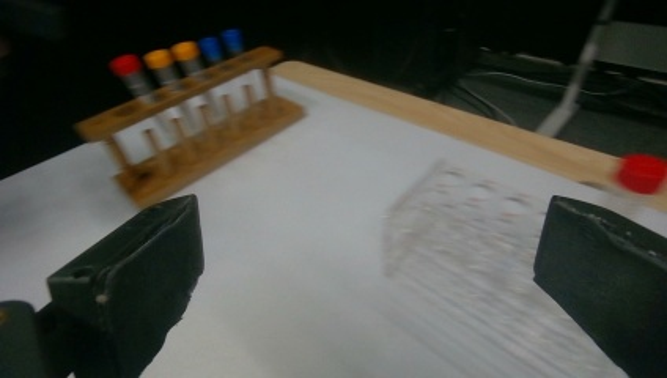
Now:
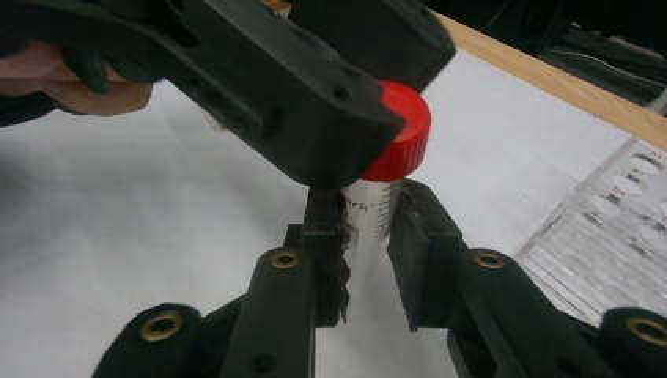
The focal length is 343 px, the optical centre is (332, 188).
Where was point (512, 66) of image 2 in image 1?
[395, 108]
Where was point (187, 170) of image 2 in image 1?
hidden
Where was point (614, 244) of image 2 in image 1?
[424, 246]
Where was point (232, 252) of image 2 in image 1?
hidden
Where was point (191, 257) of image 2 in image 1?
hidden
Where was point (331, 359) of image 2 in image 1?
out of view
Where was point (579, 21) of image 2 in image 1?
[487, 45]
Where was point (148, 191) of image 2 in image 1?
hidden
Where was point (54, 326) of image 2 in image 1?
out of view
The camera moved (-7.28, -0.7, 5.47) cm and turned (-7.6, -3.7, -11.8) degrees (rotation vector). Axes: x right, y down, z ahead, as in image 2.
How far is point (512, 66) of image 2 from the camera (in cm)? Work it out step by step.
Same point in image 1: (395, 108)
Lens distortion: small
Corrected for the turn = (395, 108) rotated by (7.6, 3.7, 11.8) degrees = (442, 75)
Shift in x = 442 - 512 = -70 px
Pixels from centre = 442 - 332 = 110 px
Depth = (focal length * move right - pixels from centre * move ahead) / shift = (343 * (-7.28) - 110 * 5.47) / (-70) = (-2497.04 - 601.7) / (-70) = -3098.74 / (-70) = 44.3 cm
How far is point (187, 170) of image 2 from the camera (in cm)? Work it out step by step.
Same point in image 1: hidden, so can't triangulate
Depth ≈ 28.1 cm
